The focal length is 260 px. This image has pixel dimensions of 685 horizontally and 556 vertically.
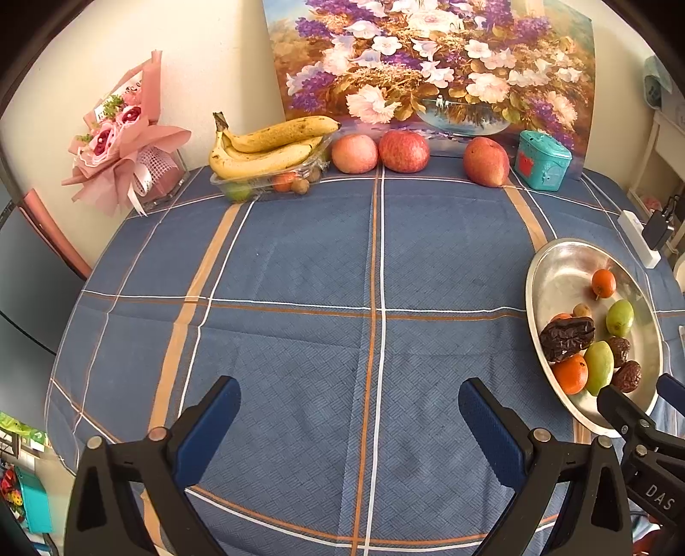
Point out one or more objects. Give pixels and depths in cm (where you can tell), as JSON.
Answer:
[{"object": "bench", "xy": [300, 257], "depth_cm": 30.0}, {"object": "steel plate", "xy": [552, 261], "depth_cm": 23.2}, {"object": "banana tray", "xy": [266, 184], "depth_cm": 35.5}, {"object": "painting", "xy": [428, 64]}]

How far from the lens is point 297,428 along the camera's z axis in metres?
0.200

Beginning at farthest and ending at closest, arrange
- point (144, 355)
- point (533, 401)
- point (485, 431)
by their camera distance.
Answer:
point (144, 355) > point (533, 401) > point (485, 431)

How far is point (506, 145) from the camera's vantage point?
0.346 metres

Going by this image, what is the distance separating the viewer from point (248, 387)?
0.224m

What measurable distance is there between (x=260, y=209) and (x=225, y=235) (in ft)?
0.215

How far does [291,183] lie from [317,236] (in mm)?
113

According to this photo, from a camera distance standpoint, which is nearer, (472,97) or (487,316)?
(487,316)

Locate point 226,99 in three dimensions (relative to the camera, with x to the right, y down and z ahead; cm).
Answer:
(-24.9, -41.7, 38.4)

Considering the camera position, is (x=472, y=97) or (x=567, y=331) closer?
(x=567, y=331)

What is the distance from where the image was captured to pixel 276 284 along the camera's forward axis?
284mm

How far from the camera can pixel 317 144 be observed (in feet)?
1.170

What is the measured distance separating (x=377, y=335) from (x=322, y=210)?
19.5cm

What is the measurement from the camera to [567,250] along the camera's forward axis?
22.9 cm

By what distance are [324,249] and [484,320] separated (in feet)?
0.628

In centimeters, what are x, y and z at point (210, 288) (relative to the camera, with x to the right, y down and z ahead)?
(-16.9, -1.4, 29.6)

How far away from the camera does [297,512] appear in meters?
0.159

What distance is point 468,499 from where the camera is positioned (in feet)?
0.481
